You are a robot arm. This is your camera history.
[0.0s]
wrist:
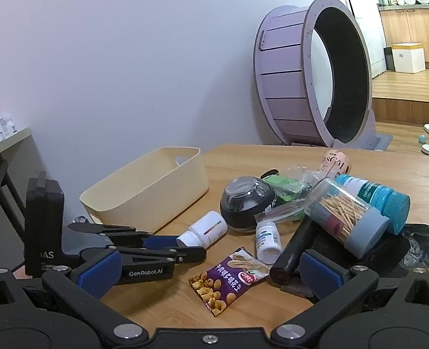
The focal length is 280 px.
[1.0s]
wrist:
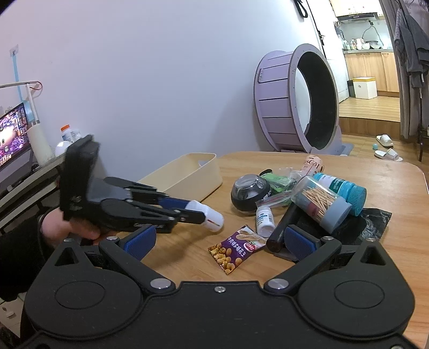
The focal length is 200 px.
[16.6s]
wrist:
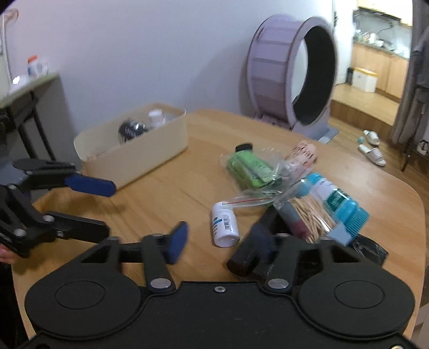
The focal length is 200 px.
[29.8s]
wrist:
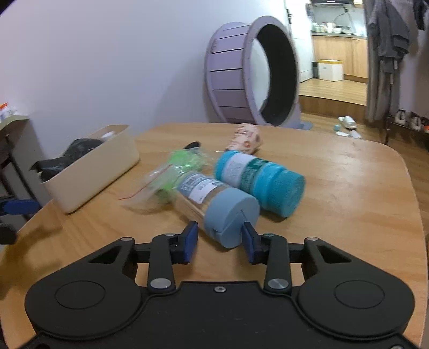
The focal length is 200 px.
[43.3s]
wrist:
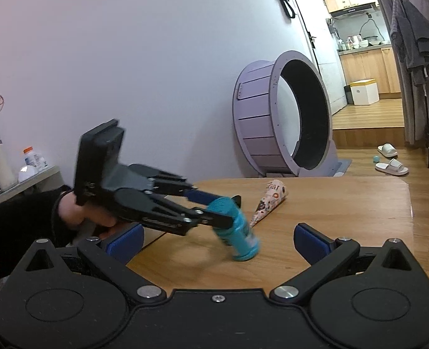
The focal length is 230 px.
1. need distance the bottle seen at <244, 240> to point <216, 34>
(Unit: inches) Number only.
56.4
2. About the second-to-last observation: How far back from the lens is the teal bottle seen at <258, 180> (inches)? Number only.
7.1
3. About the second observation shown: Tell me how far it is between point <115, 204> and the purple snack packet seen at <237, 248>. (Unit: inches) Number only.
6.5
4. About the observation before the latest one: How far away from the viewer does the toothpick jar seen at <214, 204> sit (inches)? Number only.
5.8
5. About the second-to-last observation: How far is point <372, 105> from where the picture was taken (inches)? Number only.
48.6
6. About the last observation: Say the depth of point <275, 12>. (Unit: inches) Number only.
68.0
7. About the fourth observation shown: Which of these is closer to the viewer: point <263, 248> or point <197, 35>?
point <263, 248>
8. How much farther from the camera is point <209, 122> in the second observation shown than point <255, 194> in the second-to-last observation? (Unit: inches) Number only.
38.4
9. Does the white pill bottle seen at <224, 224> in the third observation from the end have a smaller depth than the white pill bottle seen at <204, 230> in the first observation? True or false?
true
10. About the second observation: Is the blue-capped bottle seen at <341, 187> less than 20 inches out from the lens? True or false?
true
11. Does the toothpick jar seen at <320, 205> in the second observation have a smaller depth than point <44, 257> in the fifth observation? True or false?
false
